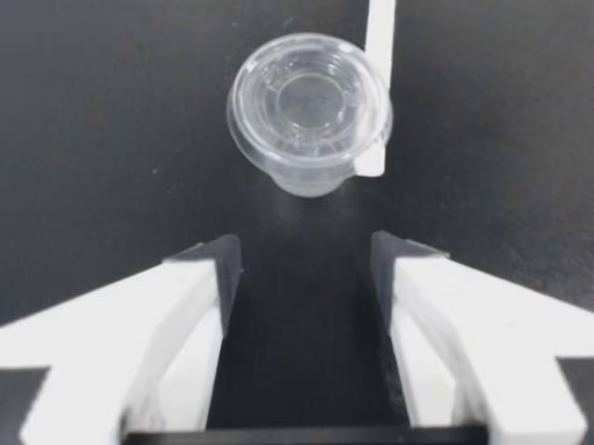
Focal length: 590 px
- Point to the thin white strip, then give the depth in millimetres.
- 380,35, 216 mm
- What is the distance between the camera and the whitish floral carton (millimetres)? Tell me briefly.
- I don't see a whitish floral carton.
